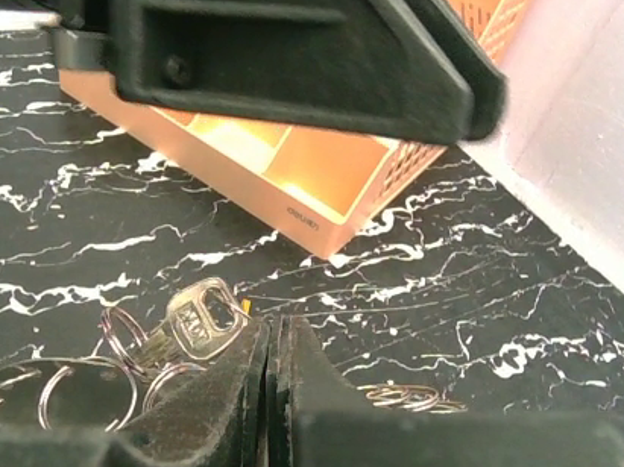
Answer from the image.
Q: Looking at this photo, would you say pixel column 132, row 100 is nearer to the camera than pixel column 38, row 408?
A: yes
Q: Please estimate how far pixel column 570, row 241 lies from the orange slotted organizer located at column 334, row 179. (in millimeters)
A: Roughly 264 millimeters.
